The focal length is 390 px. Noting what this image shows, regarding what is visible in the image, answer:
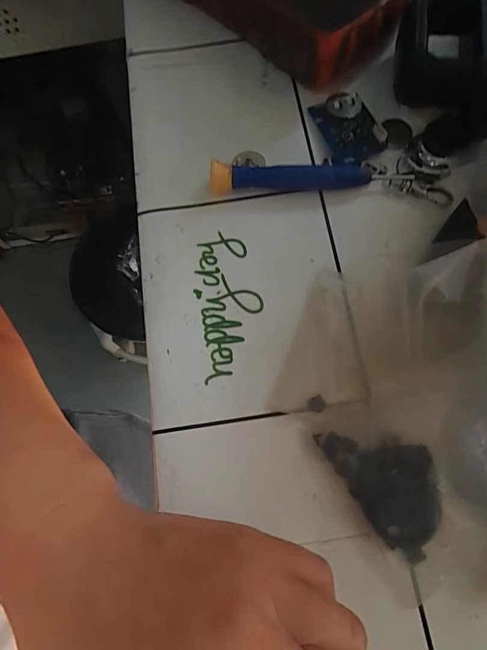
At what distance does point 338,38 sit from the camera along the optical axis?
0.683 feet

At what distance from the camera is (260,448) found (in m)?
0.18

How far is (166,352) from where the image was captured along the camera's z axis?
0.19 m

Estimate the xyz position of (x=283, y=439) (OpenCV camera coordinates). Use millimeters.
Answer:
(18, 53, 182)

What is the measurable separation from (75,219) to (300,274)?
2.960ft

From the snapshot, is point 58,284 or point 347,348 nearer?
point 347,348

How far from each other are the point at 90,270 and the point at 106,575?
0.68m

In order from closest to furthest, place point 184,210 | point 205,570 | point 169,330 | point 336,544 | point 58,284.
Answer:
1. point 205,570
2. point 336,544
3. point 169,330
4. point 184,210
5. point 58,284

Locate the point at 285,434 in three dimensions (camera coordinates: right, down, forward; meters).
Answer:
(0.019, 0.051, 0.182)

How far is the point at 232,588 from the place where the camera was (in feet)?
0.40

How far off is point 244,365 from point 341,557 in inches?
3.65

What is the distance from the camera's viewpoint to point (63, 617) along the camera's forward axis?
0.12 m

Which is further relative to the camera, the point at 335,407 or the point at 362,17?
the point at 362,17

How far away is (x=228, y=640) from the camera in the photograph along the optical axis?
0.11 m

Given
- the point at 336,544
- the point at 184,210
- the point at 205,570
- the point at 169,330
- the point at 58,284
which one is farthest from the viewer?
the point at 58,284

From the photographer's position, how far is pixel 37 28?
0.54 m

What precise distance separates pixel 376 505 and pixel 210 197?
17.2 cm

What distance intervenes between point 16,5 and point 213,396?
610mm

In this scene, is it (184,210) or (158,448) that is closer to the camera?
(158,448)

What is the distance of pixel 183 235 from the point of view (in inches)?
8.41

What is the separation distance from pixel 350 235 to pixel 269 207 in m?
0.05

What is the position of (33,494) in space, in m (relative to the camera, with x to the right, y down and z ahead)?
(-0.076, 0.061, 0.142)

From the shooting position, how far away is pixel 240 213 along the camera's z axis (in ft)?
0.71
